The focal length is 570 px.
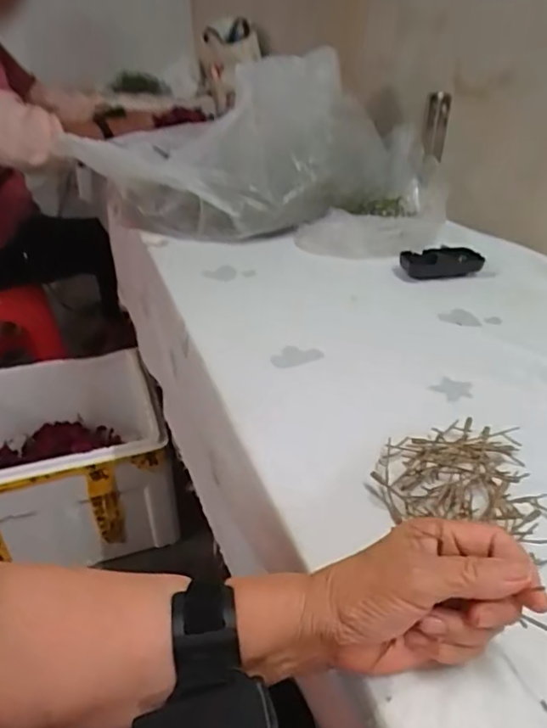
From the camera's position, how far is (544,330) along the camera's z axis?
63.5 cm

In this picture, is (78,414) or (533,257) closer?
(533,257)

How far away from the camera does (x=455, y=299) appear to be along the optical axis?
0.704 metres

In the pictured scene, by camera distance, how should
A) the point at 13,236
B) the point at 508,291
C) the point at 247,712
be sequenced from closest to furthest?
the point at 247,712
the point at 508,291
the point at 13,236

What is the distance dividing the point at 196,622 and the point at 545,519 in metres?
0.260

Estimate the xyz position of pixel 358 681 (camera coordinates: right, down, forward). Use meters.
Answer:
(0.048, 0.182, 0.326)

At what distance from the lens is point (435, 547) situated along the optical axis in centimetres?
31.8

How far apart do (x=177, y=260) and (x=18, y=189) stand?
0.655 m

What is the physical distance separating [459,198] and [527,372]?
0.381 m

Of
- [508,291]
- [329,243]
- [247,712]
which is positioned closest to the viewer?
[247,712]

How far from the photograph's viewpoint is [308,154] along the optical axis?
0.819 m

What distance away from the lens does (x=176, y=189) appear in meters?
0.809

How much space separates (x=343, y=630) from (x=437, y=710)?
2.67 inches

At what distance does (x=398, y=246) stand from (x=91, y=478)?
717 mm

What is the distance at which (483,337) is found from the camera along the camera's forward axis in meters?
0.643

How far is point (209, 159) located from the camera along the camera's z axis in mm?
853

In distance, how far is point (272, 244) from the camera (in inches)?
32.47

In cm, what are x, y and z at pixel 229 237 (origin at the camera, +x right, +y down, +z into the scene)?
(-6.4, -18.4, 82.8)

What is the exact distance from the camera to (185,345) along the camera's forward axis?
667mm

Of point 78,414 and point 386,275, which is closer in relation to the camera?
point 386,275

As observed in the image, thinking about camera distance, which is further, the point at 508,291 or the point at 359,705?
the point at 508,291

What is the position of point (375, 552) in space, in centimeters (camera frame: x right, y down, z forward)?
(5.7, 10.7, 32.2)

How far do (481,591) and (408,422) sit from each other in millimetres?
245
